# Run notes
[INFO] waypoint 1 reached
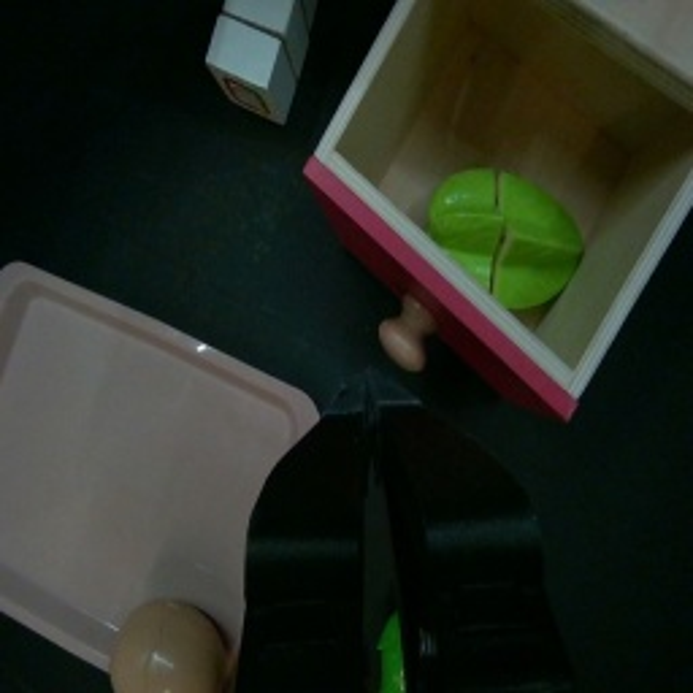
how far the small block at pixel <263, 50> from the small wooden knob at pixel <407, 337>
They're about 139 mm apart.

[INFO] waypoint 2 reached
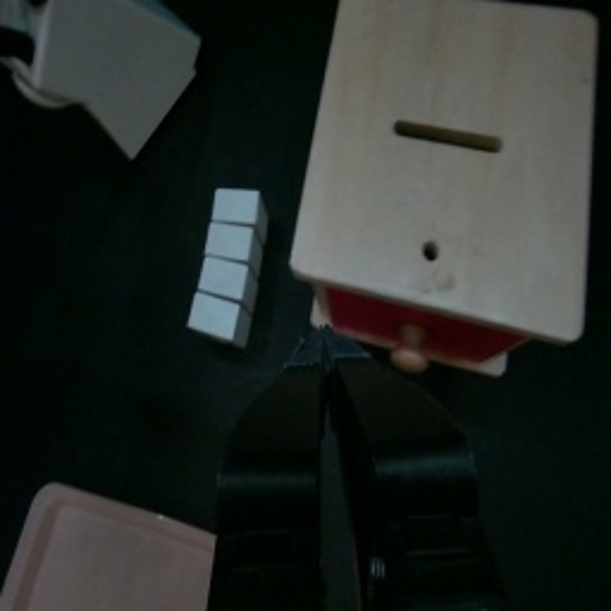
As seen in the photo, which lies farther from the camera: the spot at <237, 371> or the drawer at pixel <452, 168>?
That's the spot at <237, 371>.

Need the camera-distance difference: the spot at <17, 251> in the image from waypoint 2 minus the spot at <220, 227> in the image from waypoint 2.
The spot at <17, 251> in the image from waypoint 2 is 58 mm farther back.

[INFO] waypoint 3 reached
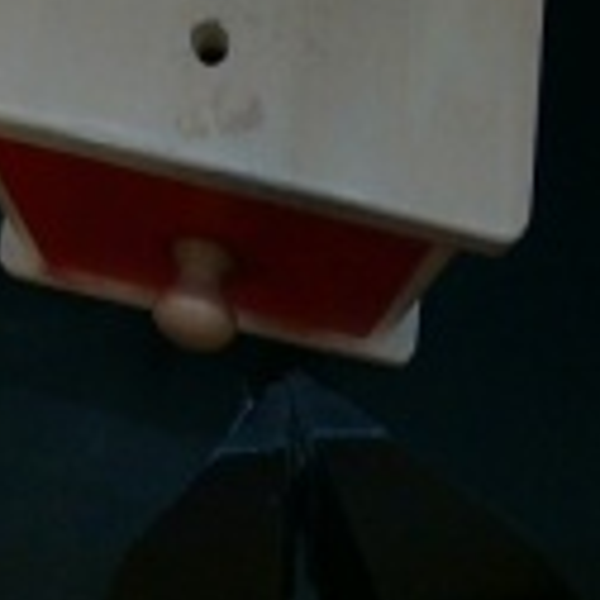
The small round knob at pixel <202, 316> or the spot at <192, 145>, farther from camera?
The small round knob at pixel <202, 316> lies farther out.

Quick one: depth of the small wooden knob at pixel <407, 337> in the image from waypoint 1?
Close to 200 mm.

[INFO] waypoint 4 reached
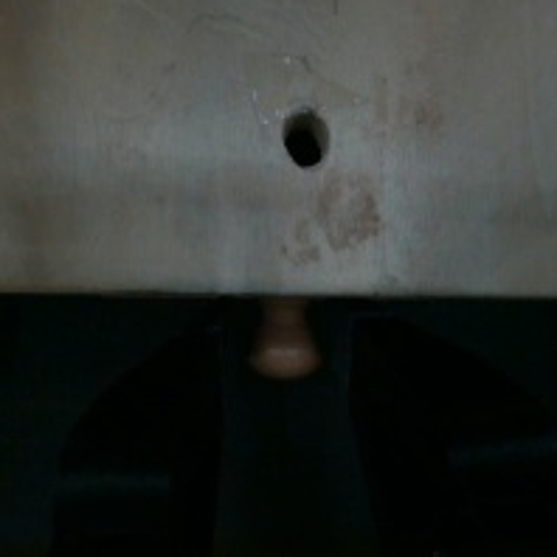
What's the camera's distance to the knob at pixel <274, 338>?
129 mm from the camera.

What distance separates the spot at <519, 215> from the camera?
Around 89 mm.

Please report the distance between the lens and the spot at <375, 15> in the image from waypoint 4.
I'd say 87 mm.

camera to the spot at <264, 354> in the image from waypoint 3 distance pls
268 mm or so.

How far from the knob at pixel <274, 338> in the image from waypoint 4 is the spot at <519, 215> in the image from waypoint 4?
About 67 mm apart.

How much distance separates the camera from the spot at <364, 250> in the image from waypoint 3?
About 196 mm from the camera.

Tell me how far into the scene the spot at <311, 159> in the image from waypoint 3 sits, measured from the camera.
Approximately 168 mm.

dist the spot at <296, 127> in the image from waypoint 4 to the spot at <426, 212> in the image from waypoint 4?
They're about 28 mm apart.

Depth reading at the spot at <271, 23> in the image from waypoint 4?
Roughly 85 mm from the viewpoint.

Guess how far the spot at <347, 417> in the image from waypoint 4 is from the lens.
The camera is 193 mm from the spot at <347, 417> in the image from waypoint 4.

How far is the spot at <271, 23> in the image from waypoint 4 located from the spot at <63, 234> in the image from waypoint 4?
Best guess: 50 mm.

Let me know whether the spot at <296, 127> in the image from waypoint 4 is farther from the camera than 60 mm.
yes

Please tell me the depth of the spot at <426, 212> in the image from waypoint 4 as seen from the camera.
Its depth is about 87 mm.

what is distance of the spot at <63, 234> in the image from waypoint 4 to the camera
Depth: 80 mm.

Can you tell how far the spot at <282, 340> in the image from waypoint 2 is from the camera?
The spot at <282, 340> in the image from waypoint 2 sits about 313 mm away.

